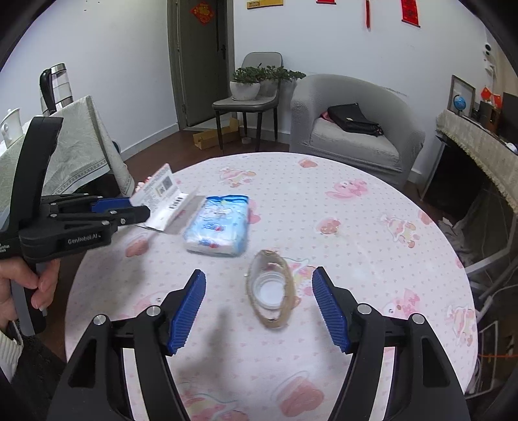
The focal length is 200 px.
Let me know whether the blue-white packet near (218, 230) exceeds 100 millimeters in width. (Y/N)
N.

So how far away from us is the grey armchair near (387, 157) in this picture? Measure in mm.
800 millimeters.

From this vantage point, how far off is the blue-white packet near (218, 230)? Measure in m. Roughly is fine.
0.18 meters.

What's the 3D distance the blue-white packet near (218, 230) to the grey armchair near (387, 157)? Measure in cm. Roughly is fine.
97 centimeters.

